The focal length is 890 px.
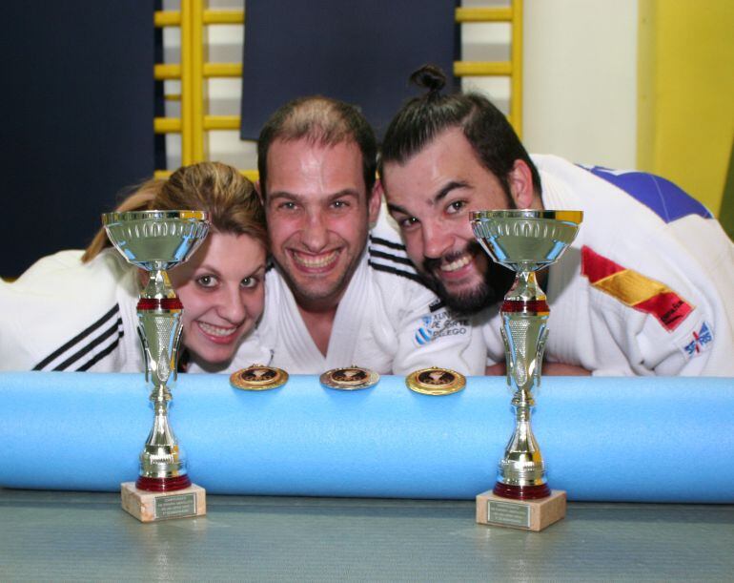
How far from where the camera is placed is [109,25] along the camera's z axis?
11.0 ft

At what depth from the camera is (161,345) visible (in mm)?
1355

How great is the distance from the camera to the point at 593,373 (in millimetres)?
2154

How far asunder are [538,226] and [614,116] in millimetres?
2299

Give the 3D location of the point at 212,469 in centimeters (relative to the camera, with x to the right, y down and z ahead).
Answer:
(-24, 28, 140)

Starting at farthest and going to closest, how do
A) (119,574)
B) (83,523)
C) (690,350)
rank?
1. (690,350)
2. (83,523)
3. (119,574)

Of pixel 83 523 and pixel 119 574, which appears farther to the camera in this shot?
pixel 83 523

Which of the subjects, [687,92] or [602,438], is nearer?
[602,438]

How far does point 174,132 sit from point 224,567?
271cm

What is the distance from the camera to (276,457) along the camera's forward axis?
1385 mm

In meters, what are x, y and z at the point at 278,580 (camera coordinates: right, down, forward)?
(-0.10, 0.33, 1.03)

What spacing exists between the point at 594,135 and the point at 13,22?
7.35ft

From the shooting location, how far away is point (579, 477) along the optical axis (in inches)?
53.2

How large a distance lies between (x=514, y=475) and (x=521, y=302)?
249mm

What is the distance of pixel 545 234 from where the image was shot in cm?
125

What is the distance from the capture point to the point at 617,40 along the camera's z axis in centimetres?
336

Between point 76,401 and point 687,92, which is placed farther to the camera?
point 687,92

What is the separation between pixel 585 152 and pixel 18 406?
98.0 inches

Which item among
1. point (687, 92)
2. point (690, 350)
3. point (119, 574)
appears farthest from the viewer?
point (687, 92)

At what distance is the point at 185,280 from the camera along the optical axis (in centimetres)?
195

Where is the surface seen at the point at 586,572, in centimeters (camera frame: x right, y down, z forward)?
(26, 33, 106)

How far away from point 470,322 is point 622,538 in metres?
0.88

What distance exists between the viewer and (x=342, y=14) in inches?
128
